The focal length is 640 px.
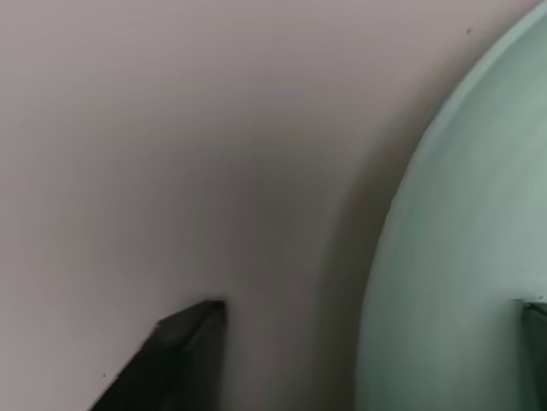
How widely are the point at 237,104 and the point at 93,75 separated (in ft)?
0.10

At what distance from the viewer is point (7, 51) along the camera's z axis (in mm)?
144

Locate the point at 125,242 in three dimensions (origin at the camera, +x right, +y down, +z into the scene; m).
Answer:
(-0.030, 0.008, 0.133)

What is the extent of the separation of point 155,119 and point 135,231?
2.5 centimetres

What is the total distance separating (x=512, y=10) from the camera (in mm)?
144

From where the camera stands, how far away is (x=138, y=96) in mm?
140

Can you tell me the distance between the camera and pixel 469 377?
0.12m

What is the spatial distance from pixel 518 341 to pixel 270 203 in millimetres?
58

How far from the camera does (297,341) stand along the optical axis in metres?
0.13

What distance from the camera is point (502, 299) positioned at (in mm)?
126

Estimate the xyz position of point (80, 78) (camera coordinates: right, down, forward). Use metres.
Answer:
(-0.042, -0.027, 0.142)

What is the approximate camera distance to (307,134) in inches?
5.42

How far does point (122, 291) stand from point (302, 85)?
0.06 meters

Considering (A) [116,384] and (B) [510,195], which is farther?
(B) [510,195]

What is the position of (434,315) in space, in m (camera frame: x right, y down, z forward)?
(0.032, 0.022, 0.124)

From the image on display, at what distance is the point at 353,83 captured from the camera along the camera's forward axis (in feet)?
0.46

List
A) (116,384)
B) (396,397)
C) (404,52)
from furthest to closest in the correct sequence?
1. (404,52)
2. (396,397)
3. (116,384)

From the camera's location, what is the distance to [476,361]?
123 mm

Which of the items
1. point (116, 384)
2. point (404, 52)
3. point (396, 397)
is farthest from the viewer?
point (404, 52)

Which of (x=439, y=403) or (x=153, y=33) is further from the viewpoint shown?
(x=153, y=33)

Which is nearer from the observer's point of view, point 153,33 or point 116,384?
point 116,384

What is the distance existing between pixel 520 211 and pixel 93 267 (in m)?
0.09

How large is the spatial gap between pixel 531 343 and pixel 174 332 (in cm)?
6.8
